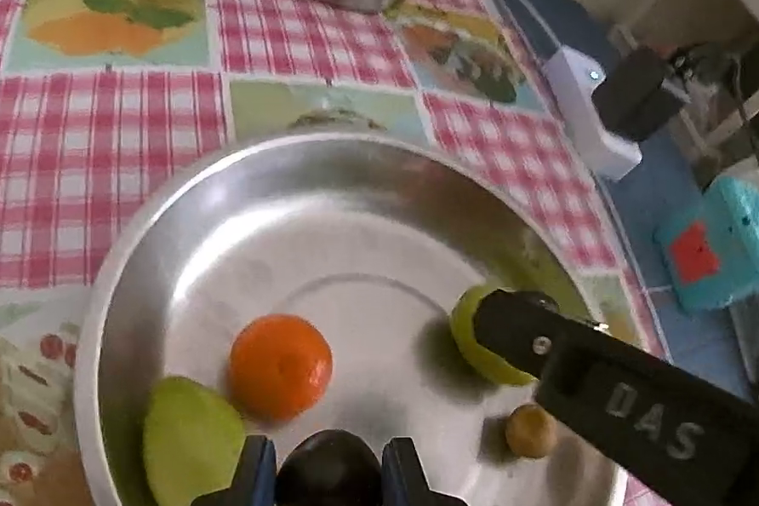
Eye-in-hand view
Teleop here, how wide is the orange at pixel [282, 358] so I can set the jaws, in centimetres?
3.6
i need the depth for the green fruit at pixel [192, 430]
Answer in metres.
0.154
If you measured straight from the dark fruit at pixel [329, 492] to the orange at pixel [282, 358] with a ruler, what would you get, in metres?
0.067
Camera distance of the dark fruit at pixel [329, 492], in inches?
4.6
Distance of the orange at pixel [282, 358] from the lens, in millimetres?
176
